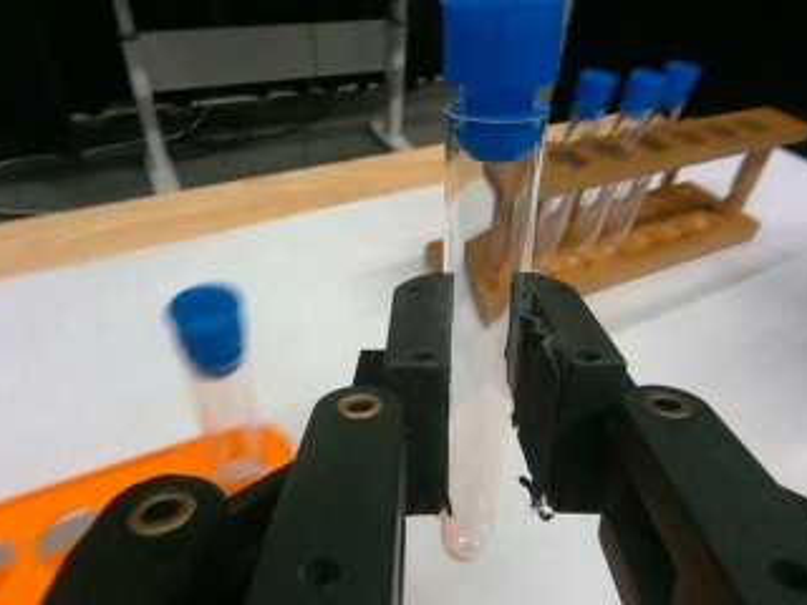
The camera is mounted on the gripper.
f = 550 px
Tell me the width of the blue cap seen at column 203, row 308 in the real world.
(A) 1.0 inches
(B) 0.5 inches

(B) 0.5 inches

Determine the length of the blue cap seen at column 203, row 308.
(A) 0.4 inches
(B) 1.6 inches
(C) 3.0 inches
(D) 0.8 inches

(D) 0.8 inches

Find which of the blue cap seen at column 203, row 308 and the blue-capped test tube seen at column 505, row 31 lies farther from the camera.
(A) the blue cap
(B) the blue-capped test tube

(A) the blue cap

